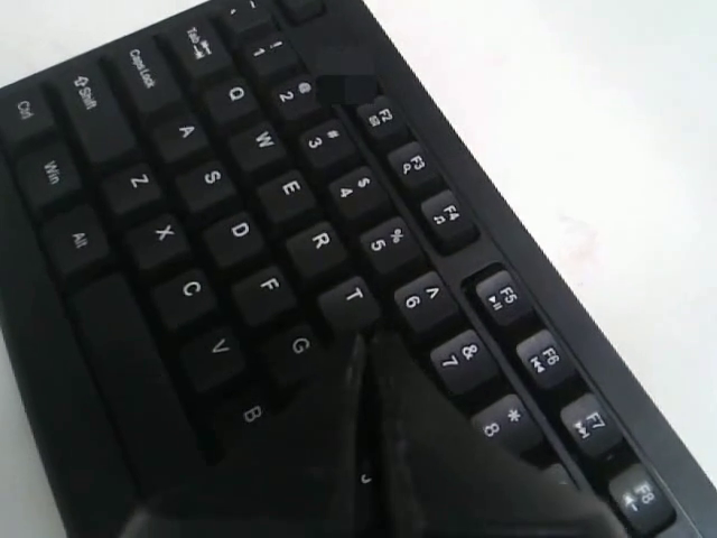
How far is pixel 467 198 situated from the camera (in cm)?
16.5

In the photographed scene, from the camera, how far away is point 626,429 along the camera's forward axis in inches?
5.61

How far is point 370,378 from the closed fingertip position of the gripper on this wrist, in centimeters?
2.3

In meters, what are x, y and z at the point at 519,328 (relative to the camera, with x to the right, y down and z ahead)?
(0.043, 0.022, 0.149)

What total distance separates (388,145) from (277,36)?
0.054m

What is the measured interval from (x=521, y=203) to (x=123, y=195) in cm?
12.8

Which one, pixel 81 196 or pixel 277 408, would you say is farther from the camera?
pixel 81 196

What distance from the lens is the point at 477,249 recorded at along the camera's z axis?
160 mm

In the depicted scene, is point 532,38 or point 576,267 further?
point 532,38

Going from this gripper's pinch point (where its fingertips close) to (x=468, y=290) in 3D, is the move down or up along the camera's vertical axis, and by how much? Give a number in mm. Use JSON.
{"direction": "up", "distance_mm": 21}

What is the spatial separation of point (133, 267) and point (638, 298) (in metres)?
0.155

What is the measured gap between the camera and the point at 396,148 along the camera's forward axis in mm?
170

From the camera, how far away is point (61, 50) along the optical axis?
202 millimetres

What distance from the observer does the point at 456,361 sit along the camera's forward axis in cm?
14.5

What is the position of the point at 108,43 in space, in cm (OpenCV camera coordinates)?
(-8.3, -6.8, 18.6)

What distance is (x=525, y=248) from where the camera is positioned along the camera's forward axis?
160mm

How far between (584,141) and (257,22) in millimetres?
121

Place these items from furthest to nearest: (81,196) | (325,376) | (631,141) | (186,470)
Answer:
(631,141) > (81,196) > (186,470) > (325,376)

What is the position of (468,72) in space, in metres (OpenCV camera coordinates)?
(0.042, -0.066, 0.209)

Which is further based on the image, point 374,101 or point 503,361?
point 374,101

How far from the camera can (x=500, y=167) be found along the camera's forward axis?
7.67 inches

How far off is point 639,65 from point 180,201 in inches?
6.89

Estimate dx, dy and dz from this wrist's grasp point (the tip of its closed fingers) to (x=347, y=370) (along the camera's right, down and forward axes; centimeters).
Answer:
(-0.3, -1.2, -2.3)

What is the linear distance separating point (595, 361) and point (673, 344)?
4.2cm

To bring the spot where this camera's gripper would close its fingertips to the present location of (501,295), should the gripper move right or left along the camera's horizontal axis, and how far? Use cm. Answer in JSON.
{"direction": "right", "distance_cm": 3.8}

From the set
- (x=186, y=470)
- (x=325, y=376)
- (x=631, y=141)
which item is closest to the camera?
(x=325, y=376)

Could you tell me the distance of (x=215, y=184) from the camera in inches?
6.44
